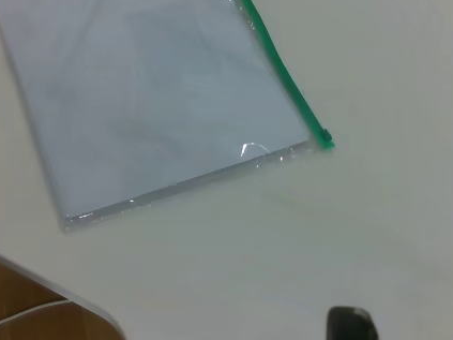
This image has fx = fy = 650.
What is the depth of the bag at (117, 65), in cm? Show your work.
Actual size ~ 22.1 cm
Opposite edges: (22, 97), (249, 21)
Apparent size = sqrt((249 - 22)**2 + (97 - 21)**2) = 239 px
Depth = focal length * actual size / apparent size = 650 * 22.1 / 239 = 60.1 cm
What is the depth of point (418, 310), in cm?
49.0
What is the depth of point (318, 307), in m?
0.485
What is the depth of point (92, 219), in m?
0.508
